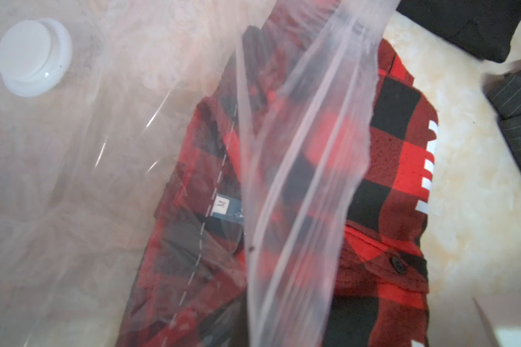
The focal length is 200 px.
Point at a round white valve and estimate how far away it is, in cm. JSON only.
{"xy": [34, 48], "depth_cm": 15.7}
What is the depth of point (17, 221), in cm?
13.9
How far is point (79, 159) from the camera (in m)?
0.152
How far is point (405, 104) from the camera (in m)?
0.199
